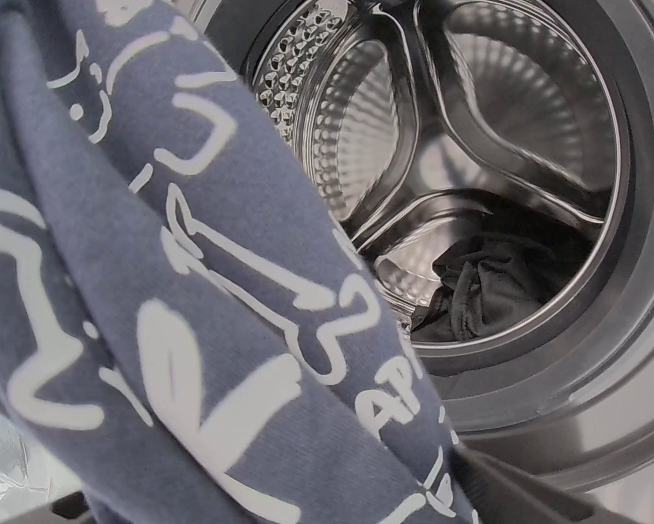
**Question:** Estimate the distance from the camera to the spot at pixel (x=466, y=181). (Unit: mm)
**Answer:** 357 millimeters

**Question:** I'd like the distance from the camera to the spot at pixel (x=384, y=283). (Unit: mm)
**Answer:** 497 millimeters

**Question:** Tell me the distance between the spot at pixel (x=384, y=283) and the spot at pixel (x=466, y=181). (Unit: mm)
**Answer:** 218 millimeters

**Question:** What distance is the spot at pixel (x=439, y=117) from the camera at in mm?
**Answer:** 343 millimeters

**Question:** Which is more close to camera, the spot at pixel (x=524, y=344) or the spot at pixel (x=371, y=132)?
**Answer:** the spot at pixel (x=524, y=344)

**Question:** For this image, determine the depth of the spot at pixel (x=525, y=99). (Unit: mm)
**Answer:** 295 millimeters

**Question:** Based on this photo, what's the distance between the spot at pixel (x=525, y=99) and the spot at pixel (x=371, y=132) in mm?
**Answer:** 219 millimeters

